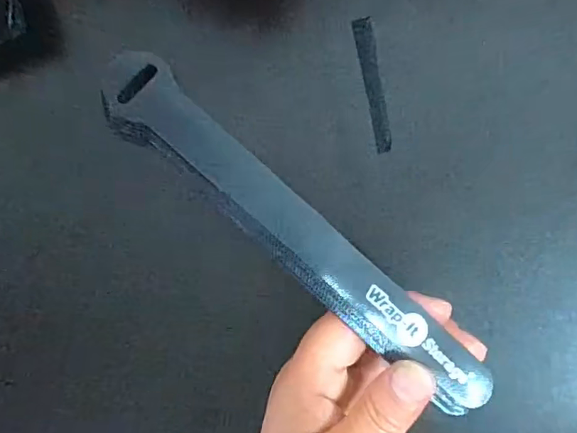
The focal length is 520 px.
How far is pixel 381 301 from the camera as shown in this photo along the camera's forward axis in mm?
212

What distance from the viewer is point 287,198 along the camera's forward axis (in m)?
0.215

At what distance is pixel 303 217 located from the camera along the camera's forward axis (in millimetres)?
215

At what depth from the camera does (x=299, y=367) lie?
9.09 inches

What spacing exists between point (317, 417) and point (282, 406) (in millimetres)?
16

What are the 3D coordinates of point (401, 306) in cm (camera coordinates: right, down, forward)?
(4.7, 3.8, 21.4)

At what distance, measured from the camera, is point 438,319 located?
222mm

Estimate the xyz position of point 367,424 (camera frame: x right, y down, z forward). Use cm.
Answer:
(3.3, 8.6, 21.1)

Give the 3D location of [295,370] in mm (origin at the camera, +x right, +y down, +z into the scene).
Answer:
(3, 69, 231)

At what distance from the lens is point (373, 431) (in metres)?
0.210

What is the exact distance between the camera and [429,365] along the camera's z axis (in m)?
0.212

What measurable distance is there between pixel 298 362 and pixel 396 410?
0.047 meters

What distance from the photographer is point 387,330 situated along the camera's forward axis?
0.695 feet

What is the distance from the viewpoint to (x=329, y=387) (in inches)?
8.98

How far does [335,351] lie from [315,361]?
10mm
